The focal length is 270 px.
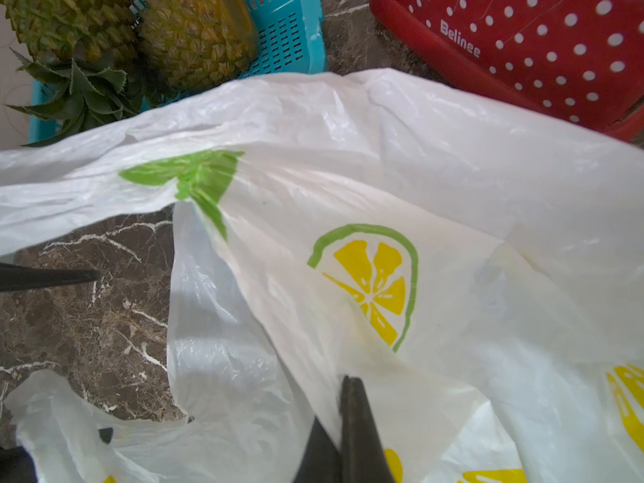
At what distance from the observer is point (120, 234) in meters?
0.418

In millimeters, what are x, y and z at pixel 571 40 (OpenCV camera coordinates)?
(145, -109, 143)

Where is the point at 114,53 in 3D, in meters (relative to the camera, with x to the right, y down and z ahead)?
(-0.201, -0.171, 0.280)

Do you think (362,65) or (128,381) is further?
(128,381)

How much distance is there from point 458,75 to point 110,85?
338mm

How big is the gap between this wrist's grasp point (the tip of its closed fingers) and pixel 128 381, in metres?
0.393

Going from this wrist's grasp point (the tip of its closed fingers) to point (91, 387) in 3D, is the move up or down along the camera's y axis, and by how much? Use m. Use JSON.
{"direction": "down", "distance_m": 0.134}

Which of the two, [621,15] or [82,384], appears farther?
[82,384]

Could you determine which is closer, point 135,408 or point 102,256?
point 135,408

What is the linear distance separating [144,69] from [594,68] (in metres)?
0.421

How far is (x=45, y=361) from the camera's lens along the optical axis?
0.439 m

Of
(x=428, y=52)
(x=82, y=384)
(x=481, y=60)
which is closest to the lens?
(x=481, y=60)

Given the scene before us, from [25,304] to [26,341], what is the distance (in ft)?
0.183

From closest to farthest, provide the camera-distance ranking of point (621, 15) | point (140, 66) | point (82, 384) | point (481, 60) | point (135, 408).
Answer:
point (621, 15), point (481, 60), point (140, 66), point (135, 408), point (82, 384)

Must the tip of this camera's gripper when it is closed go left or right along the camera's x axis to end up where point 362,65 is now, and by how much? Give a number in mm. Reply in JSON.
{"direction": "right", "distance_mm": 39}

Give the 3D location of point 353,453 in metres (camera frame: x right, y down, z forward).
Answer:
(0.008, 0.047, 0.064)

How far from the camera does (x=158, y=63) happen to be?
318mm

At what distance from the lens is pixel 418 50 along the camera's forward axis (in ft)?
0.850

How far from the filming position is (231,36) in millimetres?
298

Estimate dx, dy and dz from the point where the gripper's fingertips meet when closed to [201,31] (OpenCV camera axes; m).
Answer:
(-0.132, -0.253, 0.195)

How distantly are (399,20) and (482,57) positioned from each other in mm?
102

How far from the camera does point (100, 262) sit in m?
0.425

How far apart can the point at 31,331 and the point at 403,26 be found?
2.171ft

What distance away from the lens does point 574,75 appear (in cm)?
15.6

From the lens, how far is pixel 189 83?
33.8cm

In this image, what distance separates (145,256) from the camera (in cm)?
39.2

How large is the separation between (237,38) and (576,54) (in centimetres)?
30.6
